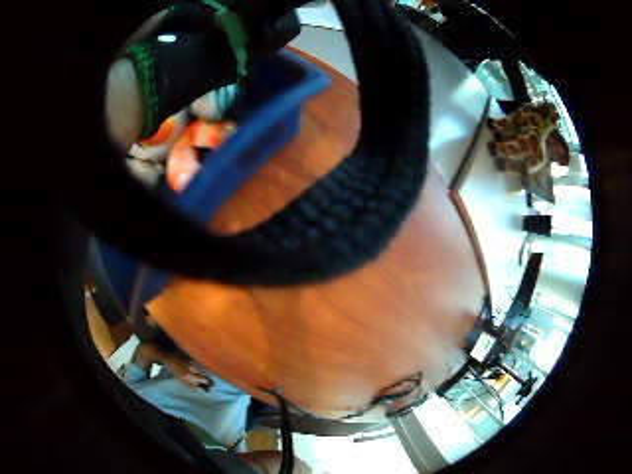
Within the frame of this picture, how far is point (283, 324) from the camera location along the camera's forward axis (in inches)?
7.45

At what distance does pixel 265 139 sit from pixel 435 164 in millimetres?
259

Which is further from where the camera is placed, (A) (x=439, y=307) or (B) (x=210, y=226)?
(A) (x=439, y=307)

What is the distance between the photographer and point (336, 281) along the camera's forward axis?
19.2 cm

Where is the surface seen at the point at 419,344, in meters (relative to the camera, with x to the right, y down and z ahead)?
(0.216, 0.255, 0.229)

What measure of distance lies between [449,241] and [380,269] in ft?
0.496

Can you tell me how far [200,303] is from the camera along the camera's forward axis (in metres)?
0.175

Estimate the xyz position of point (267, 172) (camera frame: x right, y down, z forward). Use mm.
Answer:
(-65, -69, 171)

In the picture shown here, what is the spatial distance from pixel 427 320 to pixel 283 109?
0.386 m

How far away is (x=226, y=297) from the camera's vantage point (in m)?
0.178

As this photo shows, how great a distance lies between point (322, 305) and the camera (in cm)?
19.3

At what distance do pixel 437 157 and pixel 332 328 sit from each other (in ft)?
1.091

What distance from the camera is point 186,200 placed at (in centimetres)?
8.4

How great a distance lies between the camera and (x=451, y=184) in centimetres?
20.7

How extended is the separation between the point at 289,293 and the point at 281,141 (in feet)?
0.623

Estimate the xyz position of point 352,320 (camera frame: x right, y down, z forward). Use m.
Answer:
(0.048, 0.140, 0.200)

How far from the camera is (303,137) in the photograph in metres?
0.172

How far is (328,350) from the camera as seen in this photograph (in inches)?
7.89

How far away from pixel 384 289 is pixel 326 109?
10.72 inches
